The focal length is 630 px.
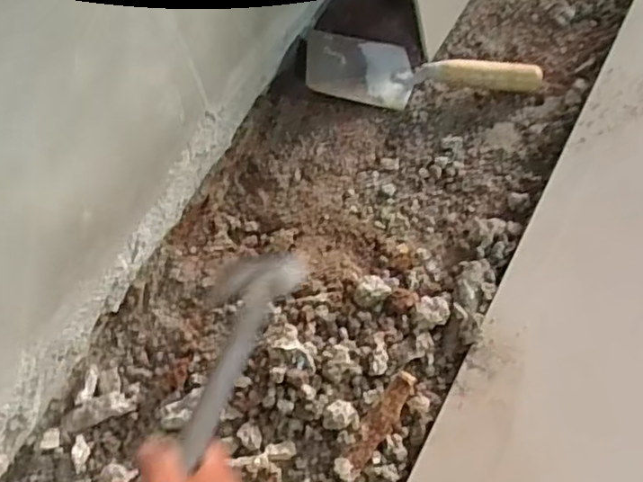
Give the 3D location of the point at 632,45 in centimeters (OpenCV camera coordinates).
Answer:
(38.3, -24.1, 77.0)

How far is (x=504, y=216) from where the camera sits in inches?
28.29

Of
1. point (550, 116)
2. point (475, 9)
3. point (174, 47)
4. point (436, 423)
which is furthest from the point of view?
point (475, 9)

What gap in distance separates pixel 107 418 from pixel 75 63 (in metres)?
0.355

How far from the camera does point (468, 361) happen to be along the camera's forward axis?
0.623m

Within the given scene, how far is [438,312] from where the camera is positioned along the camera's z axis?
638mm

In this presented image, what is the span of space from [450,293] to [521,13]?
1.369ft

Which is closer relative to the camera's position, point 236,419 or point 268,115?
point 236,419

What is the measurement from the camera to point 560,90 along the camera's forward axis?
775 millimetres

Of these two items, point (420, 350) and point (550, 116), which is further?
point (550, 116)

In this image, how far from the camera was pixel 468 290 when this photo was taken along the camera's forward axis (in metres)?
0.654

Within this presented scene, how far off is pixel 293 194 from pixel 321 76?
14.9 cm

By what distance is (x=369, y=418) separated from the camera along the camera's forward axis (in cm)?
61.1

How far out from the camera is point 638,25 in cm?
78.3

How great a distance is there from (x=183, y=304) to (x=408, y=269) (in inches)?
9.61

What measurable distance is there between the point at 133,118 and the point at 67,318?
0.194m

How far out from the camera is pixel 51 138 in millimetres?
470

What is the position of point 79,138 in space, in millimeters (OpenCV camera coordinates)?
(-188, -79, 497)

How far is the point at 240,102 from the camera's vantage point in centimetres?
70.1

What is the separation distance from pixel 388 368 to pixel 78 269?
306 mm

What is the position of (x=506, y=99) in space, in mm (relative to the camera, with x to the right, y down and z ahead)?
(231, -176, 783)

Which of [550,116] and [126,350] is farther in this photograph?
[550,116]

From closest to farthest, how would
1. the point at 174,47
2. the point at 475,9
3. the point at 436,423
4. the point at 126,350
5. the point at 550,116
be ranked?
the point at 174,47
the point at 436,423
the point at 126,350
the point at 550,116
the point at 475,9
